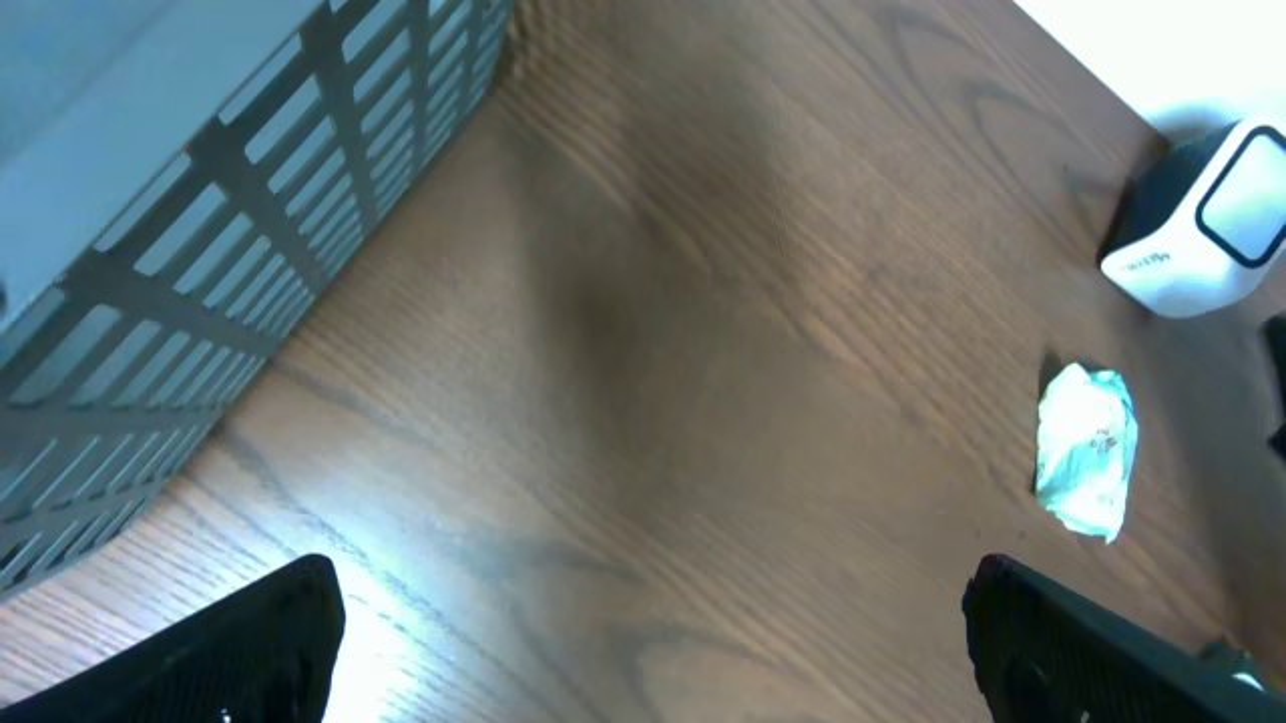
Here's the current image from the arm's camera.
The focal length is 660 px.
the packet @ [1086, 452], width
Answer: 6.9 cm
What would a ruler say the packet @ [1086, 452] is, lengthwise?
Answer: 11.8 cm
Camera-to-scanner @ [1206, 223] range?
Answer: 44.7 cm
How far does the camera sit from the packet @ [1086, 452]?
Answer: 46.7 cm
